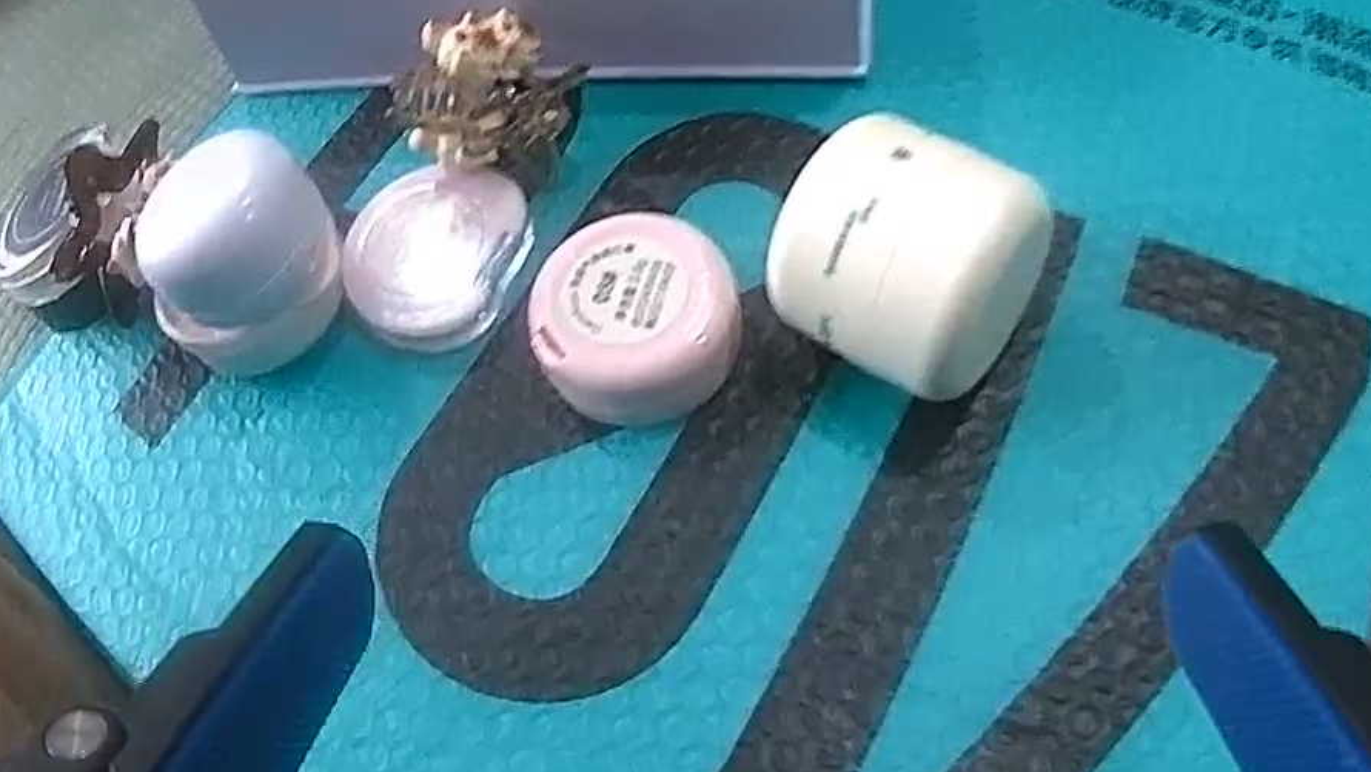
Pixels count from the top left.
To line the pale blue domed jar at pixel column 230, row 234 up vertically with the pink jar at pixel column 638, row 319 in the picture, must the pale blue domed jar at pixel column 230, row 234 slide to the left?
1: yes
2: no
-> 2
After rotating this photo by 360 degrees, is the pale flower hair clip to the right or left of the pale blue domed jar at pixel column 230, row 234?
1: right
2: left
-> 1
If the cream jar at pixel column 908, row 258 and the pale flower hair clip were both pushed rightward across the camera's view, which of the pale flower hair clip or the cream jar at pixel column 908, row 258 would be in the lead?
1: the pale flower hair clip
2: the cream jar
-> 2
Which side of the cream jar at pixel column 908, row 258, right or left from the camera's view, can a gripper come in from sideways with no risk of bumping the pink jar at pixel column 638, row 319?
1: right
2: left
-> 1
